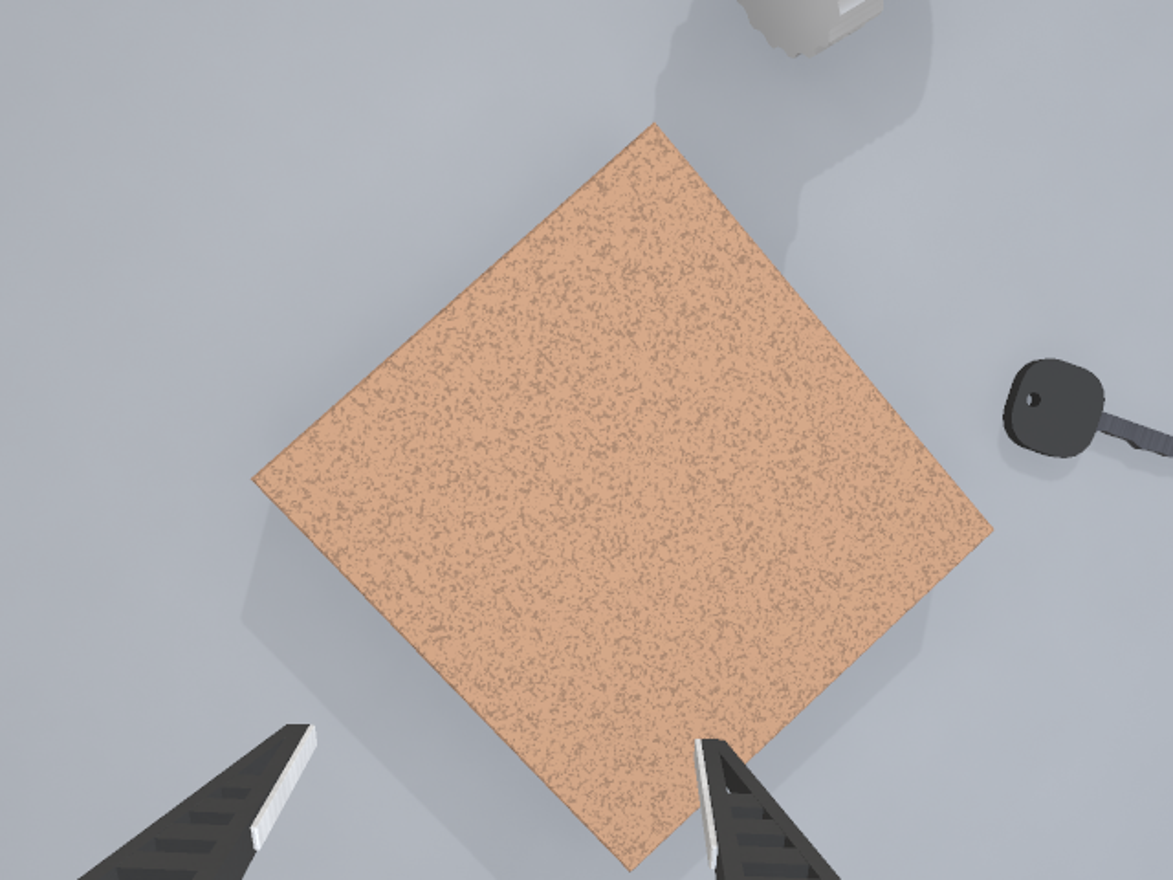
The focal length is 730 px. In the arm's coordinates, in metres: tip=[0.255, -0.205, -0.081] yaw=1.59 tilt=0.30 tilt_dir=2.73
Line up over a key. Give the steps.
Key: at (1067, 413)
Spot straight below the gripper: (504, 714)
Offset right in the image: about 0.151 m
Offset up in the image: about 0.074 m
Image right, in the arm's axes = (cos(yaw), sin(yaw)) = (cos(1.59), sin(1.59)) = (-0.019, 1.000)
Image up, in the arm's axes = (-sin(yaw), cos(yaw)) = (-1.000, -0.019)
Move = offset right * image right + offset up * image up = 0.151 * (-0.019, 1.000) + 0.074 * (-1.000, -0.019) = (-0.077, 0.150) m
Goal = tip + move = (0.255, -0.205) + (-0.077, 0.150) = (0.178, -0.055) m
Length of the move = sqrt((-0.077)^2 + 0.150^2) = 0.169 m
Lined up to begin with (within 0.02 m)? 0.169 >= 0.02, so no
